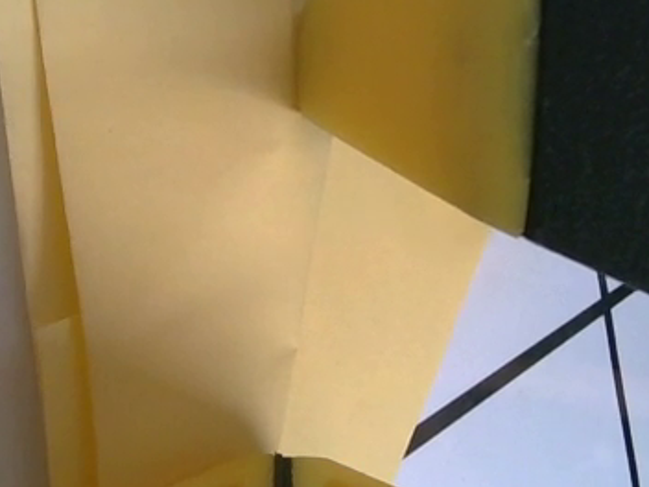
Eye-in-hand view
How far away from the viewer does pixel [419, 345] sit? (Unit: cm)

around 13.2 centimetres

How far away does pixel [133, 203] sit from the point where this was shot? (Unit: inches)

around 3.6 inches

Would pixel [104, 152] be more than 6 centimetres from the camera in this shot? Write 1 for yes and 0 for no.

1

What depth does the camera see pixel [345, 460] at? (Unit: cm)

around 11.8 centimetres

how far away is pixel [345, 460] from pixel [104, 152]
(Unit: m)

around 0.062 metres

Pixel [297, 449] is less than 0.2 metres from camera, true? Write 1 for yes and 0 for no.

1

